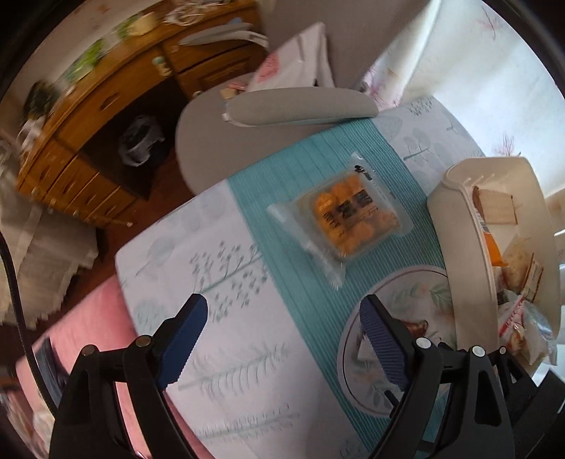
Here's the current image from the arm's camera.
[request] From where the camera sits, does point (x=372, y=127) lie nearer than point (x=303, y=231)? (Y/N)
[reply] N
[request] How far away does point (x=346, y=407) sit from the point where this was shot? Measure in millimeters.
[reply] 197 mm
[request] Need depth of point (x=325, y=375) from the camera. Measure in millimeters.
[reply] 211 mm
